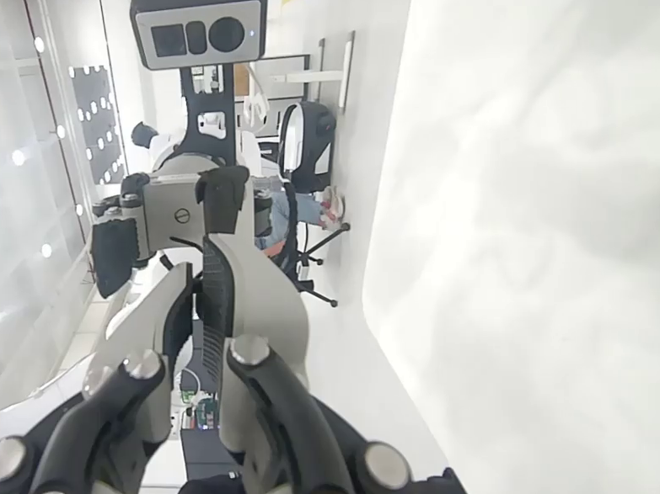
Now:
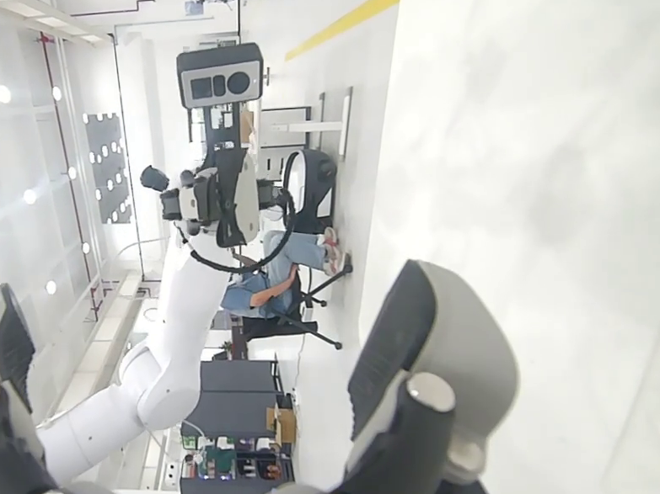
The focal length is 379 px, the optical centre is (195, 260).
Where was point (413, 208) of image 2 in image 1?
[429, 168]
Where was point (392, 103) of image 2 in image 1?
[408, 45]
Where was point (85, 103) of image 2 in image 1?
[70, 55]
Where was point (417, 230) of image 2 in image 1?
[432, 192]
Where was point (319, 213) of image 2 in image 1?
[317, 170]
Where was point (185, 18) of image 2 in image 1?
out of view
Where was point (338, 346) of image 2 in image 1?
[334, 303]
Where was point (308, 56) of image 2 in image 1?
out of view
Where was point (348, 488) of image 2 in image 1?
on the gripper
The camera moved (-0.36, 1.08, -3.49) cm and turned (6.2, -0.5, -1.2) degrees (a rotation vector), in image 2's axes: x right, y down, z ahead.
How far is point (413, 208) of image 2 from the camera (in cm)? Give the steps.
Same point in image 1: (429, 168)
Lens distortion: small
With the camera's turn undone = (429, 168) rotated by (-6.2, 0.5, 1.2) degrees = (430, 215)
Parallax in x = 430 - 413 = 17 px
Pixels from centre = 430 - 195 = 235 px
Depth = (focal length × move right - pixels from centre × move ahead) / parallax = (379 × (-0.36) - 235 × (-3.49)) / 17 = (-136.44 - (-820.15)) / 17 = 683.71 / 17 = 40.2 cm
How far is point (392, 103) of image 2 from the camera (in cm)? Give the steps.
Same point in image 1: (408, 45)
Lens distortion: small
With the camera's turn undone = (408, 45) rotated by (-6.2, 0.5, 1.2) degrees = (405, 100)
Parallax in x = 405 - 392 = 13 px
Pixels from centre = 405 - 195 = 210 px
Depth = (focal length × move right - pixels from centre × move ahead) / parallax = (379 × (-0.36) - 210 × (-3.49)) / 13 = (-136.44 - (-732.9)) / 13 = 596.46 / 13 = 45.9 cm
